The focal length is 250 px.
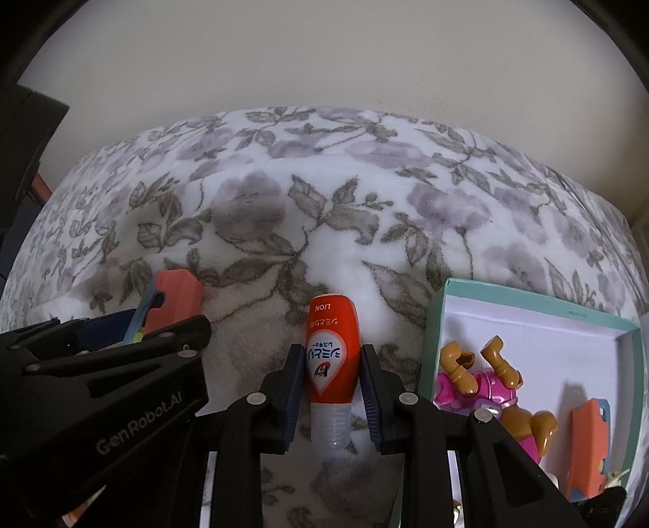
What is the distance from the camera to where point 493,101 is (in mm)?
196

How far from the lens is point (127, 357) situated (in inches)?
2.54

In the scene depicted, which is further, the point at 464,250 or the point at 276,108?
the point at 276,108

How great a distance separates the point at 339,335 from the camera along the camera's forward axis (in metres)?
0.109

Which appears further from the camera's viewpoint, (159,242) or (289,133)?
(289,133)

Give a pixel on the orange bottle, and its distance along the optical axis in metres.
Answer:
(333, 353), 0.106 metres

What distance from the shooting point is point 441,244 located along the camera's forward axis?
15.3 centimetres

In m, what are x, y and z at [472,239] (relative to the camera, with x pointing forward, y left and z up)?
(0.154, -0.102, 0.033)

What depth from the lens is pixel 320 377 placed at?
10.4 centimetres

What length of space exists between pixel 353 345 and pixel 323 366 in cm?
1.7

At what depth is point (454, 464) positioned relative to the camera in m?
0.092

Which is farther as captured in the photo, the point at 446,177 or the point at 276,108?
the point at 276,108

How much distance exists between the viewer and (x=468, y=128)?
0.776ft

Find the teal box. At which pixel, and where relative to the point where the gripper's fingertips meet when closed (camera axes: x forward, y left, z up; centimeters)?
(539, 300), offset (-2.4, -11.9, 2.8)

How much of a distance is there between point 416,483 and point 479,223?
0.178 meters

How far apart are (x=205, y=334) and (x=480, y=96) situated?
0.372 metres

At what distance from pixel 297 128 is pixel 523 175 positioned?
255 mm

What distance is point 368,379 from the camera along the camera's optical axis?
0.293 ft

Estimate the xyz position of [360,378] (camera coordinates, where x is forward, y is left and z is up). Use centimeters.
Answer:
(10.7, -1.4, -4.2)
